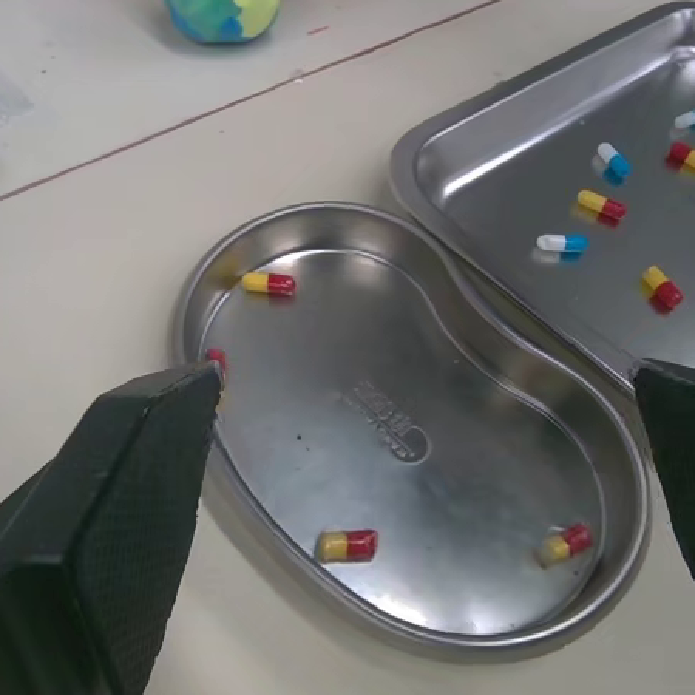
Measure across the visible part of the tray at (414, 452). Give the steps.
Physical size ≈ 17.1 cm
Edge pixels: (200, 262), (598, 617)
Size in the image = √((598 - 200)² + (617 - 262)²) = 533 px
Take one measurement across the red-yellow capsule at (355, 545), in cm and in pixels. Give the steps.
Physical size ≈ 1.8 cm
Edge pixels: (317, 547), (377, 545)
Size in the image = √((377 - 317)² + (547 - 545)²) = 60 px
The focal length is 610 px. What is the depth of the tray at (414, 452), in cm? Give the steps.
Depth = focal length × physical size / size in the image = 610 × 17.1 / 533 = 19.6 cm
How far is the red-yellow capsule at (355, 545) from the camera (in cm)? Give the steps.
Depth = focal length × physical size / size in the image = 610 × 1.8 / 60 = 18.3 cm
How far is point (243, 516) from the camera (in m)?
0.172
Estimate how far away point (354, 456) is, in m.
0.206
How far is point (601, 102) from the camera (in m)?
0.347
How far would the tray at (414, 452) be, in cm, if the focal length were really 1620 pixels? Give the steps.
Depth = focal length × physical size / size in the image = 1620 × 17.1 / 533 = 52.0 cm
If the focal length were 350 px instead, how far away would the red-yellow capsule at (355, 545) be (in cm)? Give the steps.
Depth = focal length × physical size / size in the image = 350 × 1.8 / 60 = 10.5 cm
